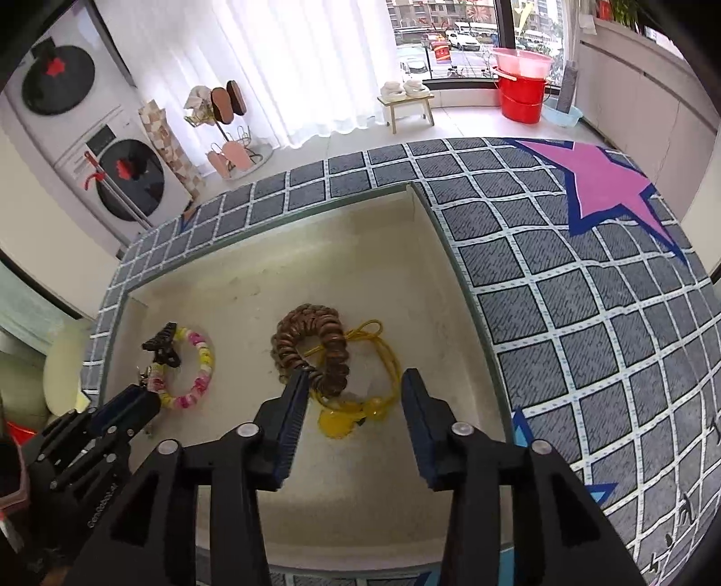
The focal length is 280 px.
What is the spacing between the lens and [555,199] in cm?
17.5

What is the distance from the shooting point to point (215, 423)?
0.506 feet

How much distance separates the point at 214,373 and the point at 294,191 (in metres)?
0.19

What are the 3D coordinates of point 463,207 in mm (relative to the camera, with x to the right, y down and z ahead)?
(86, -78, 193)

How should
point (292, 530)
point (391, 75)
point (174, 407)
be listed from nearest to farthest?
1. point (292, 530)
2. point (174, 407)
3. point (391, 75)

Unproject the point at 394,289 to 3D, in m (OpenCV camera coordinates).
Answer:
(0.026, -0.012, 0.171)

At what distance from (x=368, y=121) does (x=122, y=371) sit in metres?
1.74

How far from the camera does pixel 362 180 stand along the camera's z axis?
23.8cm

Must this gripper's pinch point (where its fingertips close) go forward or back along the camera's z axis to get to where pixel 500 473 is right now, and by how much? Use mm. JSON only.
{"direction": "back", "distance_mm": 69}

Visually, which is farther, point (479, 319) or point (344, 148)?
point (344, 148)

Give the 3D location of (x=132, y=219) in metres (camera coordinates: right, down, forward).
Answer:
(-1.148, -0.462, 1.050)

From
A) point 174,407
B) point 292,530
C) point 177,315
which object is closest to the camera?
point 292,530

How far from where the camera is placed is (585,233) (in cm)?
15.3

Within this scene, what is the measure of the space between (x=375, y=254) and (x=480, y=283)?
7.3 centimetres

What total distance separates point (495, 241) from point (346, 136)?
158.3 cm

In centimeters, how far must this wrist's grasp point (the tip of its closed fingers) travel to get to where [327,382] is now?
1.7

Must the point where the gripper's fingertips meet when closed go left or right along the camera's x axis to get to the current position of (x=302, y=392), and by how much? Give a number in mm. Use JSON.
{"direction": "left", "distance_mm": 21}

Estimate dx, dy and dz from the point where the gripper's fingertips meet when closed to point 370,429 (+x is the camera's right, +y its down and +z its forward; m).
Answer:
(0.008, 0.026, 0.004)

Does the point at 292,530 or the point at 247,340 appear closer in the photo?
the point at 292,530

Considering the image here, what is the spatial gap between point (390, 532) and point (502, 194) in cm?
24.6

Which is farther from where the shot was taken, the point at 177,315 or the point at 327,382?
the point at 177,315

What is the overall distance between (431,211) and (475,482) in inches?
5.67

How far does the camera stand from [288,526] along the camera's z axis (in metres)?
0.11

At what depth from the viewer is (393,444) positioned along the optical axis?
0.13m

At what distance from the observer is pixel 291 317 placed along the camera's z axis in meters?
0.17

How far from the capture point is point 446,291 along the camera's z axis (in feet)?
0.50

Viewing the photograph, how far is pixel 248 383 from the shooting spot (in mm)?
163
